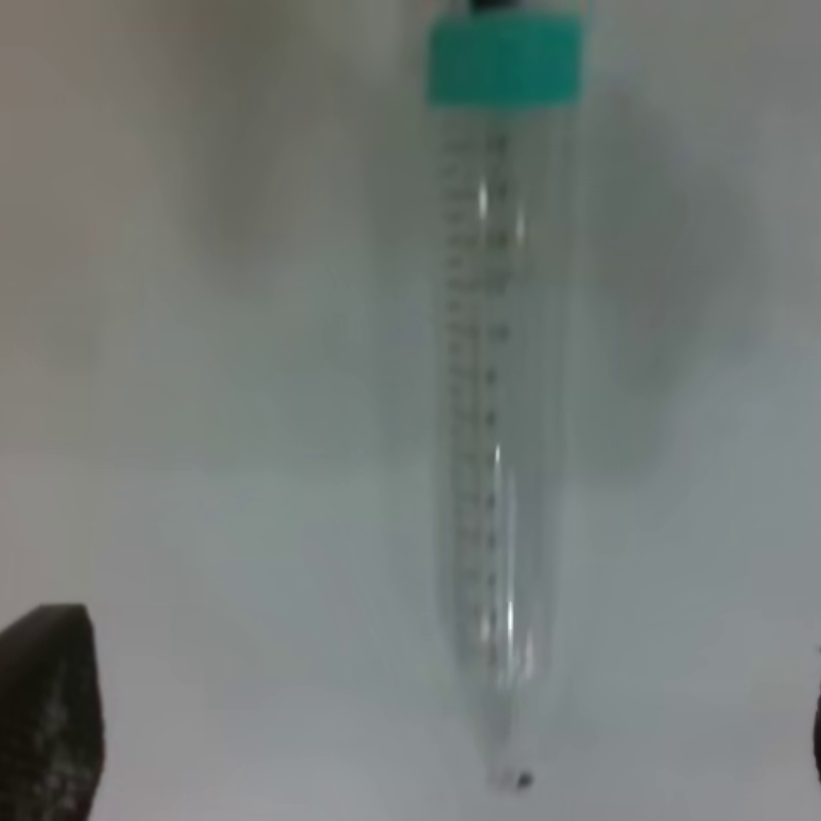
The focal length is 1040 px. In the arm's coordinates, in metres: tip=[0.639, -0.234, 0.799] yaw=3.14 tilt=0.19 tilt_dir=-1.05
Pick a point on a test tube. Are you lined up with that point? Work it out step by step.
Test tube: pixel (500, 428)
Spot straight below the gripper: (460, 516)
Error right in the image ≈ 0.006 m
Error up in the image ≈ 0.015 m
Image right, in the arm's axes = (cos(yaw), sin(yaw)) = (cos(3.14), sin(3.14)) = (-1.000, 0.002)
Image up, in the arm's axes = (-sin(yaw), cos(yaw)) = (-0.002, -1.000)
Move = error right × image right + error up × image up = 0.006 × (-1.000, 0.002) + 0.015 × (-0.002, -1.000) = (-0.006, -0.015) m
Target = tip + move = (0.639, -0.234) + (-0.006, -0.015) = (0.633, -0.249) m
Length of the move = √((-0.006)² + (-0.015)²) = 0.016 m
Lined up (within 0.02 m)? 0.016 < 0.02, so yes
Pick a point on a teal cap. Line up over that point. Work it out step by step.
Teal cap: pixel (505, 60)
Spot straight below the gripper: (460, 516)
Error right in the image ≈ 0.005 m
Error up in the image ≈ 0.071 m
Image right, in the arm's axes = (cos(yaw), sin(yaw)) = (cos(3.14), sin(3.14)) = (-1.000, 0.002)
Image up, in the arm's axes = (-sin(yaw), cos(yaw)) = (-0.002, -1.000)
Move = error right × image right + error up × image up = 0.005 × (-1.000, 0.002) + 0.071 × (-0.002, -1.000) = (-0.005, -0.071) m
Target = tip + move = (0.639, -0.234) + (-0.005, -0.071) = (0.634, -0.305) m
Length of the move = √((-0.005)² + (-0.071)²) = 0.071 m
Already lined up (within 0.02 m)? 0.071 ≥ 0.02, so no
